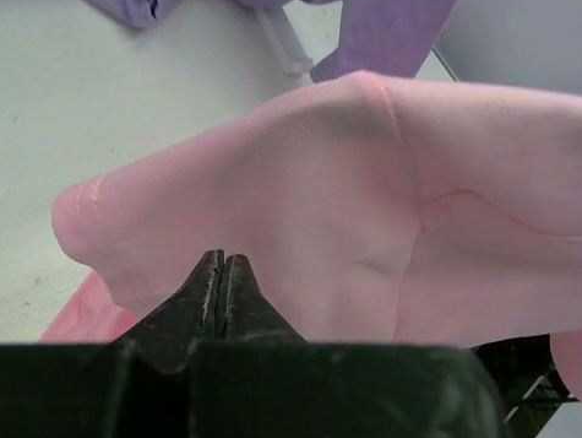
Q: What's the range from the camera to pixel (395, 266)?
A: The camera is 0.197 m from pixel (395, 266).
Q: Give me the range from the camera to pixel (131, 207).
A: About 0.150 m from the camera.
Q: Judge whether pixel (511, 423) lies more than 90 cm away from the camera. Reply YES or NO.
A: NO
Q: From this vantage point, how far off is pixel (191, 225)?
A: It's roughly 0.156 m from the lens.
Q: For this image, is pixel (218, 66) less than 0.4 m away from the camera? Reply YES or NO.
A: NO
